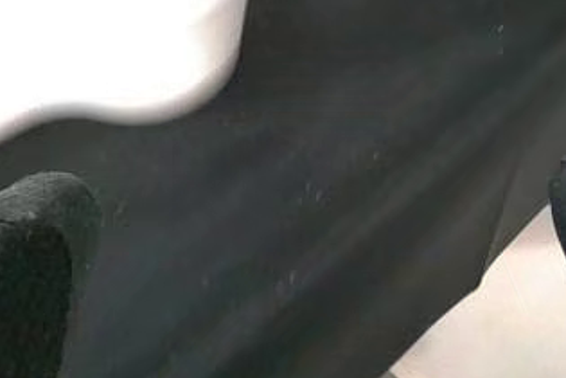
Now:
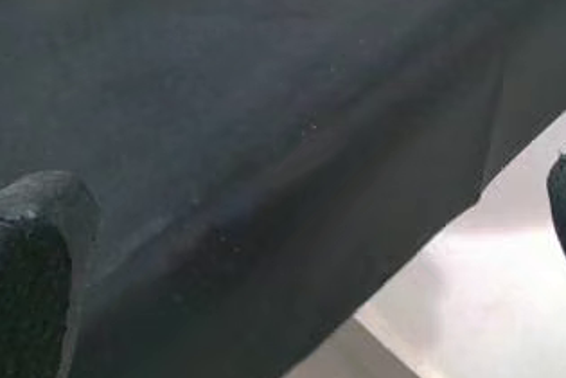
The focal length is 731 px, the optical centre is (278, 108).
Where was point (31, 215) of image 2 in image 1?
on the gripper
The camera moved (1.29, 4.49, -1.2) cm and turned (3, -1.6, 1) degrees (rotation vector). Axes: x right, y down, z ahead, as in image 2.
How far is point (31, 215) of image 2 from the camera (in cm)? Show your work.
Match in image 1: it moves with the camera, so can't triangulate
Depth by eye ≈ 8.3 cm
